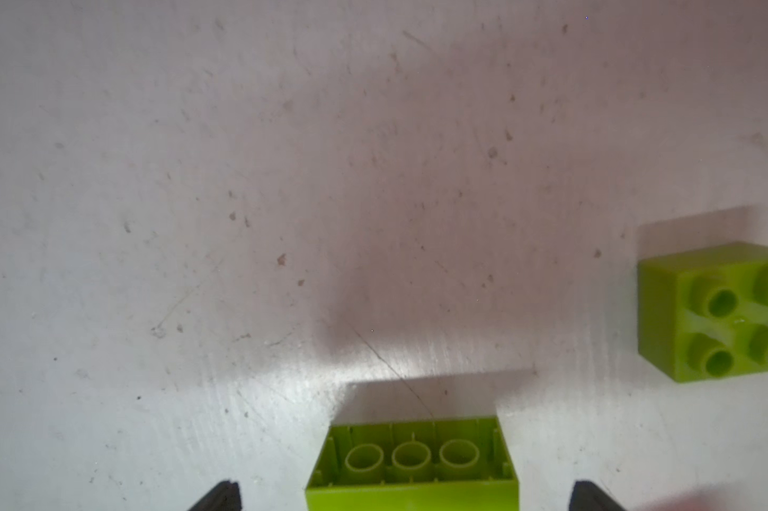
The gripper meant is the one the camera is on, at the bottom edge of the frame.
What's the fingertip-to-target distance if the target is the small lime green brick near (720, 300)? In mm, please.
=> about 100 mm
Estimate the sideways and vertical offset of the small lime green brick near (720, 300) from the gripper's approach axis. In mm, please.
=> right 87 mm, up 44 mm
